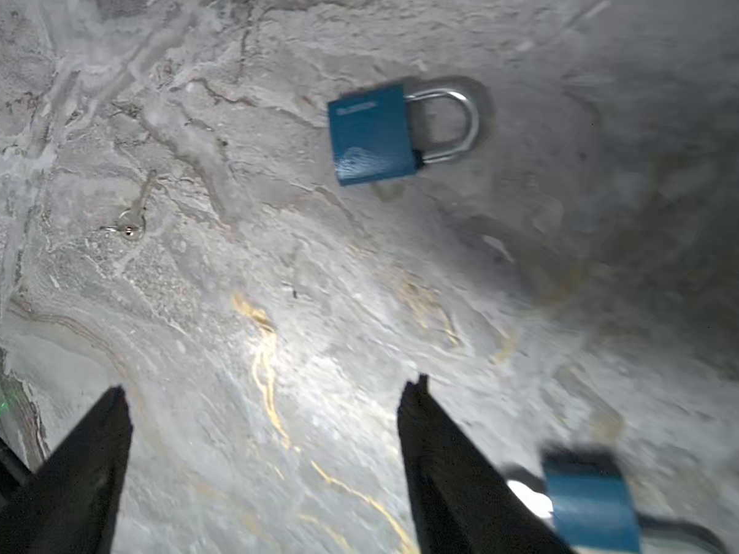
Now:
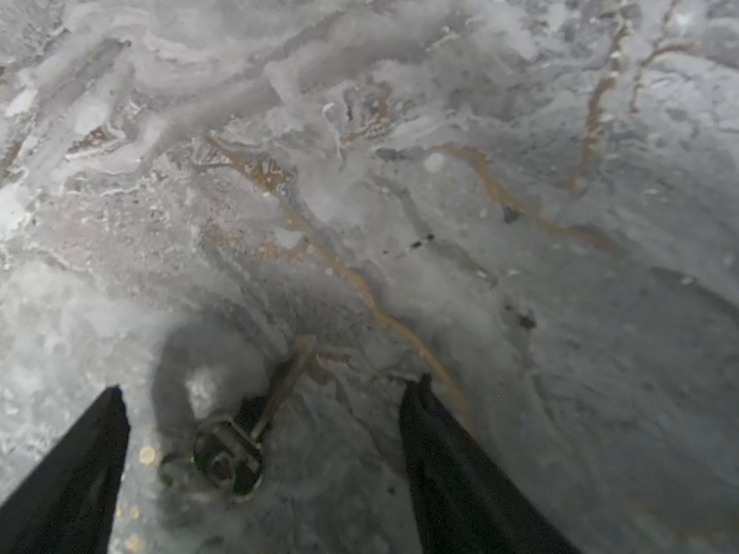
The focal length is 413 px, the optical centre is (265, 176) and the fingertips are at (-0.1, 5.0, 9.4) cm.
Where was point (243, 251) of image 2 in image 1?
[128, 146]
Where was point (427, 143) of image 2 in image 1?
[186, 80]
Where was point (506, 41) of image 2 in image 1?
[211, 25]
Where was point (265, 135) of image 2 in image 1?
[131, 95]
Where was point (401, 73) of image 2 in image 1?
[175, 52]
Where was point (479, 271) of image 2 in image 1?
[207, 128]
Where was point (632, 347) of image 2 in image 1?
[260, 142]
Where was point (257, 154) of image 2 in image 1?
[129, 104]
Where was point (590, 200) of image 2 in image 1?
[244, 86]
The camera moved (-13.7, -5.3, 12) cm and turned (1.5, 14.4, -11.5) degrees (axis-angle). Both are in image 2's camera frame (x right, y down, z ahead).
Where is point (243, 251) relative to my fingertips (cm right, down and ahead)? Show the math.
In image 1: (128, 146)
Lens distortion: small
With the camera's turn undone = (128, 146) rotated by (-1.5, -14.4, 11.5) degrees = (10, 113)
Parallax in x = 10 - 243 = -233 px
Pixels from centre = 10 - 265 = -255 px
Depth = (focal length * move right - pixels from centre * move ahead) / parallax = (413 * (-13.7) - (-255) * 12) / (-233) = (-5658.1 - (-3060)) / (-233) = -2598.1 / (-233) = 11.2 cm
Right of the camera = (x - centre x) * depth / focal length = (243 - 265) * 11.2 / 413 = -0.6 cm
Down from the camera = (y - centre y) * depth / focal length = (251 - 176) * 11.2 / 413 = 2.0 cm
From the fingertips = (right, down, depth) - fingertips = (-0.6, 2.0, 11.2) - (-0.1, 5.0, 9.4) = (-0.5, -3.0, 1.8) cm
Would closing now pinch that exact spot? no
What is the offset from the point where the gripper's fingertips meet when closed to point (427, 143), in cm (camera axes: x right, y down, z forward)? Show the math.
In image 1: (186, 80)
Lens distortion: small
With the camera's turn undone = (186, 80) rotated by (-1.5, -14.4, 11.5) degrees = (94, 59)
Parallax in x = 94 - 427 = -333 px
Pixels from centre = 94 - 265 = -171 px
Depth = (focal length * move right - pixels from centre * move ahead) / parallax = (413 * (-13.7) - (-171) * 12) / (-333) = (-5658.1 - (-2052)) / (-333) = -3606.1 / (-333) = 10.8 cm
Right of the camera = (x - centre x) * depth / focal length = (427 - 265) * 10.8 / 413 = 4.2 cm
Down from the camera = (y - centre y) * depth / focal length = (143 - 176) * 10.8 / 413 = -0.9 cm
From the fingertips = (right, down, depth) - fingertips = (4.2, -0.9, 10.8) - (-0.1, 5.0, 9.4) = (4.3, -5.9, 1.4) cm
Would closing now pinch that exact spot? no
